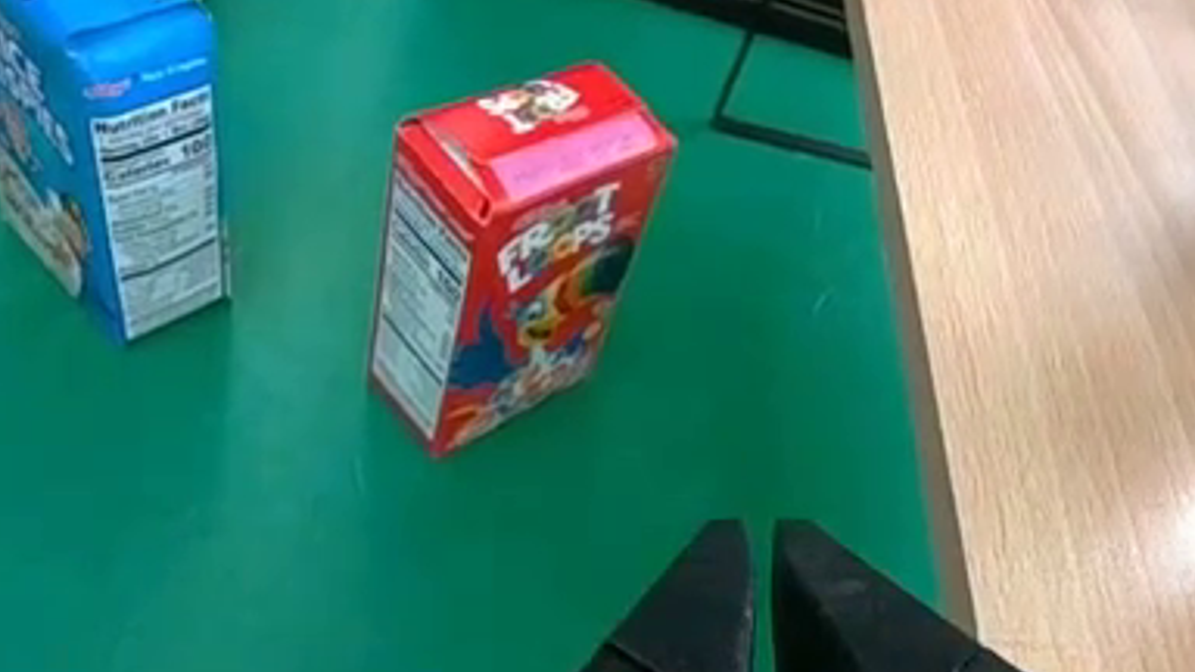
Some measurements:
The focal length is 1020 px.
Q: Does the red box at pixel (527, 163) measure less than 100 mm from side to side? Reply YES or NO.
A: YES
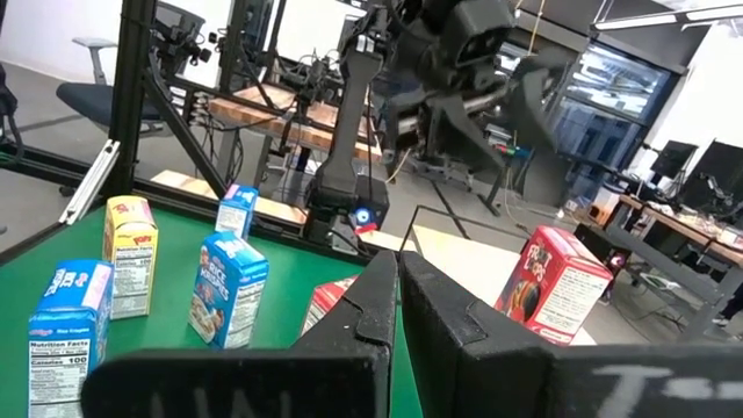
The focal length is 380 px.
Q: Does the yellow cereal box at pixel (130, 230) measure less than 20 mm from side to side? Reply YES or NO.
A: NO
